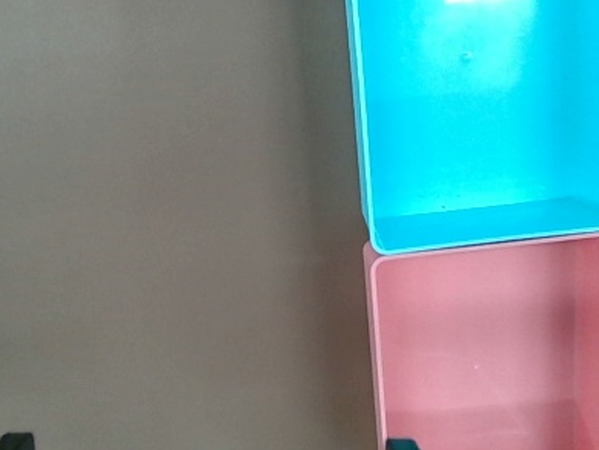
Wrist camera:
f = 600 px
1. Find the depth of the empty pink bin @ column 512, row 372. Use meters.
About 0.658 meters.
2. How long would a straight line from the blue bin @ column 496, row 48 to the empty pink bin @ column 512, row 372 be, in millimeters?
About 340 millimeters.
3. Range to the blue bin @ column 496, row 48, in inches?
About 23.1 inches.
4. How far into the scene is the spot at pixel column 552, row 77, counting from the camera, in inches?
About 23.4 inches.
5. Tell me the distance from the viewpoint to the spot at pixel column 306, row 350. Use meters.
About 0.640 meters.
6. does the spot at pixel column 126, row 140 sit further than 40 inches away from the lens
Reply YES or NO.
NO.
